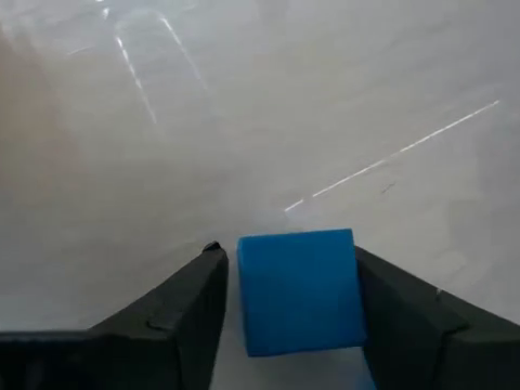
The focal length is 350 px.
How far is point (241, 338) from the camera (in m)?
0.118
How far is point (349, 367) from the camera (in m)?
0.117
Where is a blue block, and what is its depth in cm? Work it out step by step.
Location: (298, 265)
Edge pixels: (295, 233), (307, 350)
Apparent size = √((307 - 295)² + (350 - 233)²) = 118 px
True size ≈ 3.1 cm
Distance = focal length × true size / apparent size = 350 × 3.1 / 118 = 9.2 cm
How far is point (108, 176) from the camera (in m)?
0.130
